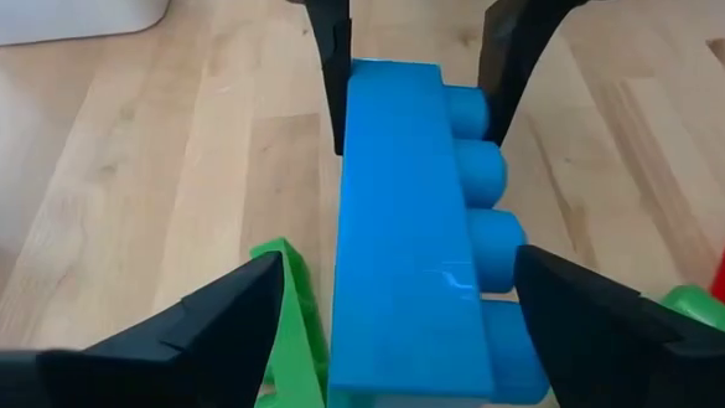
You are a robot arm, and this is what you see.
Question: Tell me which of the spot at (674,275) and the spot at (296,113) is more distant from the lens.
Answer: the spot at (296,113)

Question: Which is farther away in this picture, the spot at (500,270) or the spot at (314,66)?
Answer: the spot at (314,66)

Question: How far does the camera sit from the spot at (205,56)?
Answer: about 32.2 cm

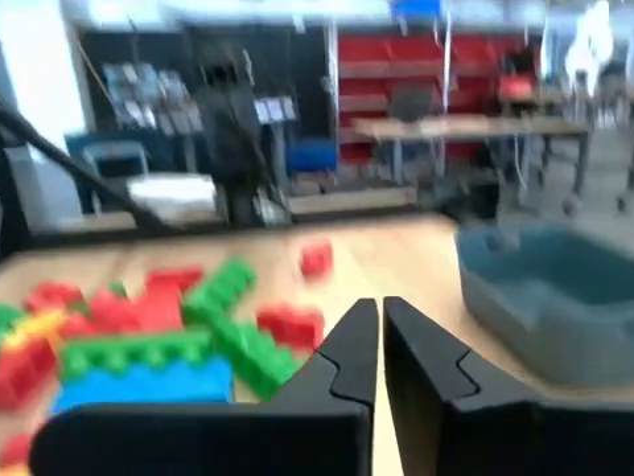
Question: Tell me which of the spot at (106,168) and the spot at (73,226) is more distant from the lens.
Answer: the spot at (106,168)

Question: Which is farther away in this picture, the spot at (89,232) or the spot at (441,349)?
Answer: the spot at (89,232)

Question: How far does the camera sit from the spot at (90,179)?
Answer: about 71.0 cm

